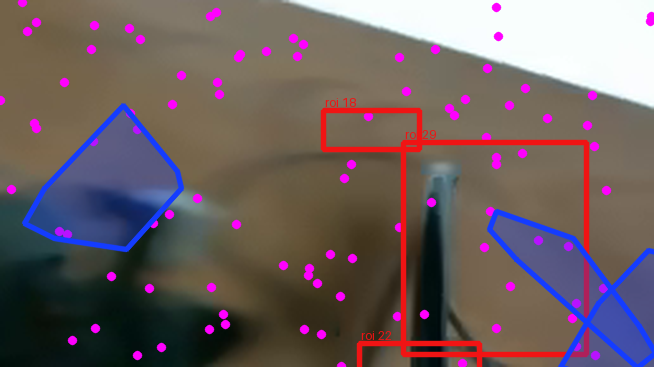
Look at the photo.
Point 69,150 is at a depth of 87 cm.
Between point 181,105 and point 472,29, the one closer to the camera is point 472,29.
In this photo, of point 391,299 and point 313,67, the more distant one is point 313,67.
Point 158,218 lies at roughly 49 cm from the camera.
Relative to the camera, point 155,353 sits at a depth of 47 cm.
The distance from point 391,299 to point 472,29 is 25 cm.
